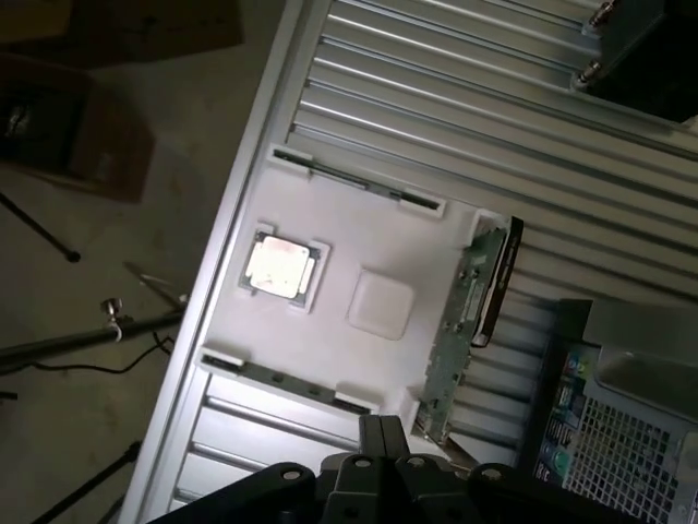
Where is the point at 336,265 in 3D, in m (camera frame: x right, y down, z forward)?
(-0.010, -0.001, 0.351)

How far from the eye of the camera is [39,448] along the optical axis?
1.197 m

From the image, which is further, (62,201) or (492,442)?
(62,201)

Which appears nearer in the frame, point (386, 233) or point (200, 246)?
point (386, 233)

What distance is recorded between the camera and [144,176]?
1239mm

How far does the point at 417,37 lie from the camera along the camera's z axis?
369 millimetres

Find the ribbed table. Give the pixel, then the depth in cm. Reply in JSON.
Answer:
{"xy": [491, 98], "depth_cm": 36.6}

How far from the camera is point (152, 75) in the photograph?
1256mm

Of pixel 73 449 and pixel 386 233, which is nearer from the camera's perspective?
pixel 386 233

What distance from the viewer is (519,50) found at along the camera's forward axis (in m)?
0.366

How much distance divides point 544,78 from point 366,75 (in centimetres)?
15.3

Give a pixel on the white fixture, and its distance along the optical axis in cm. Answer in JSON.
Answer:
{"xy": [360, 235], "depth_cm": 35.2}

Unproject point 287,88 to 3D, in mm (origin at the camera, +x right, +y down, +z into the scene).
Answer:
(-52, -152, 366)

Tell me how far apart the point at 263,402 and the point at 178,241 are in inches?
38.48

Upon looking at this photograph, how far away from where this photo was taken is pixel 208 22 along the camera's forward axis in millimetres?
1139

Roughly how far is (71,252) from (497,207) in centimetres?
124.9

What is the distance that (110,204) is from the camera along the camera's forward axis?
48.59 inches

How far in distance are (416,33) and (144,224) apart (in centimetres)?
107.6

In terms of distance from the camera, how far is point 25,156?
3.221 ft
